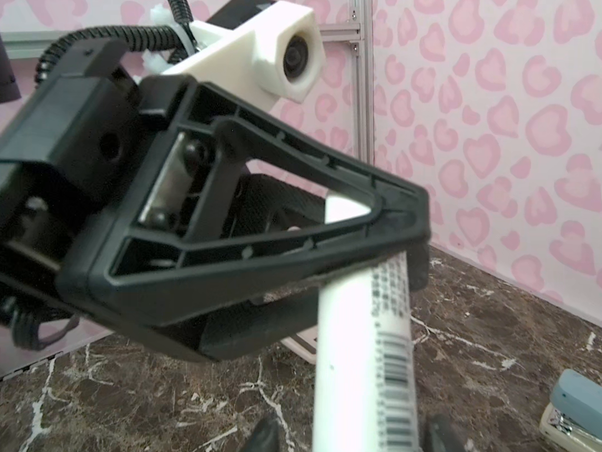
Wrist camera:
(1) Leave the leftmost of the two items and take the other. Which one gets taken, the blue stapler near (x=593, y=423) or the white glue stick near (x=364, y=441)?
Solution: the blue stapler
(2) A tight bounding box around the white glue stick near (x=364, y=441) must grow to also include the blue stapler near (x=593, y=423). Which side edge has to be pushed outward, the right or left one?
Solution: right
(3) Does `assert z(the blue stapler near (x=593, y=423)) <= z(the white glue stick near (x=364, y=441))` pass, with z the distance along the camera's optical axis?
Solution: no
